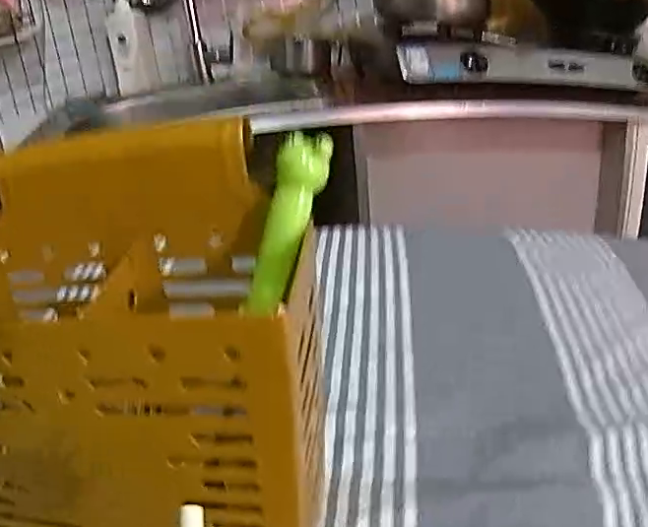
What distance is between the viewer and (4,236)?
236 millimetres

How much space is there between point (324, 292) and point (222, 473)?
24.9 centimetres

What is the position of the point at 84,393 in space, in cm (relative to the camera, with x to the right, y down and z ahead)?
(-7.5, 3.9, 17.6)

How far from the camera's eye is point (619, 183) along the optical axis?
1.190m

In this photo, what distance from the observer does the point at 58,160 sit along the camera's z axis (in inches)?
8.76

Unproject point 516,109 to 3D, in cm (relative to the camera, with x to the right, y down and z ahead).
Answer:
(35.8, -29.3, 105.6)

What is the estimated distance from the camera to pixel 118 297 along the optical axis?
224 millimetres

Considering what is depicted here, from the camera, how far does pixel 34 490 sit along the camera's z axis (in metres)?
0.201

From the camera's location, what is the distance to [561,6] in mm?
1223

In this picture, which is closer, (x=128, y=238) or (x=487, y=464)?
(x=128, y=238)

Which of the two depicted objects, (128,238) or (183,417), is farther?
(128,238)

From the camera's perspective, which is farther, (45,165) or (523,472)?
(523,472)

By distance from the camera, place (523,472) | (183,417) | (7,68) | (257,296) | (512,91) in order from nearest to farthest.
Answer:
(183,417)
(257,296)
(523,472)
(512,91)
(7,68)

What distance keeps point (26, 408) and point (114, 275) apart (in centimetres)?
6.4

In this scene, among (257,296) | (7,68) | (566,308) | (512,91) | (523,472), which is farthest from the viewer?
(7,68)

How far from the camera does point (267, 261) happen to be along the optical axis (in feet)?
0.716

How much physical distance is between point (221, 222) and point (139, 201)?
0.108 feet

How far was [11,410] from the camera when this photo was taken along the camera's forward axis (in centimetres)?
18.3

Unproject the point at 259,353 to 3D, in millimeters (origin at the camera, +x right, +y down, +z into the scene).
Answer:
(-18, 25, 165)

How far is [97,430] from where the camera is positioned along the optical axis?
7.17 inches

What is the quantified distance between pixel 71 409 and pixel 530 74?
1140mm

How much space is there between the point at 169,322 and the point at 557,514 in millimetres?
195

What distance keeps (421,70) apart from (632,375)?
84.5 cm
